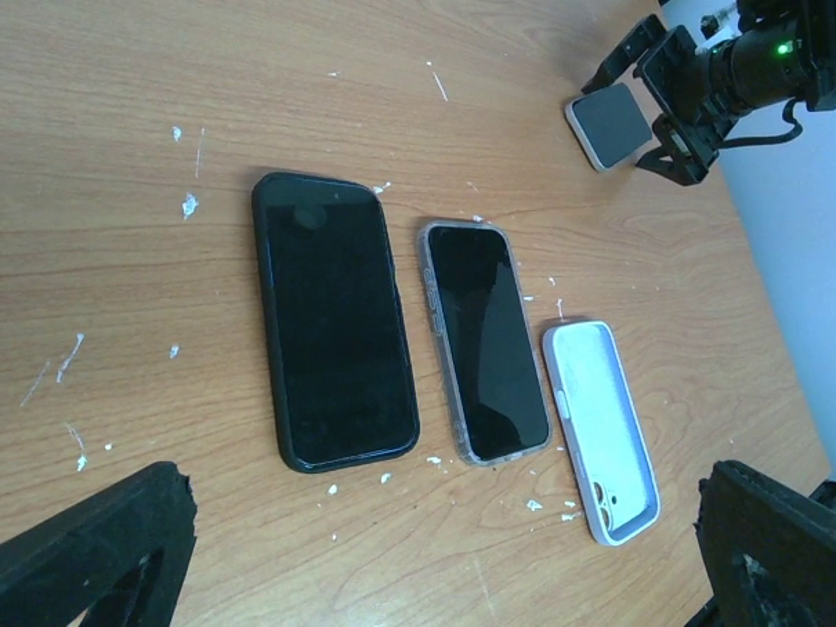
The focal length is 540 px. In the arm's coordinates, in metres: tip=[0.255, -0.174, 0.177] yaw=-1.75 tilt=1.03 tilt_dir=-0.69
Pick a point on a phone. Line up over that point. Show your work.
Phone: pixel (342, 384)
Going straight down, the gripper lands at: (182, 516)
Error right in the picture ≈ 0.062 m
Error up in the picture ≈ 0.062 m
Picture right, in the arm's axes = (cos(yaw), sin(yaw)) = (cos(-1.75), sin(-1.75)) = (-0.178, -0.984)
Picture up, in the arm's axes = (-sin(yaw), cos(yaw)) = (0.984, -0.178)
Move = error right × picture right + error up × picture up = 0.062 × (-0.178, -0.984) + 0.062 × (0.984, -0.178) = (0.050, -0.072) m
New position = tip + move = (0.255, -0.174) + (0.050, -0.072) = (0.305, -0.246) m
Length of the move = √(0.050² + (-0.072)²) = 0.088 m
Lined up before the move (within 0.02 m)? 0.088 ≥ 0.02, so no
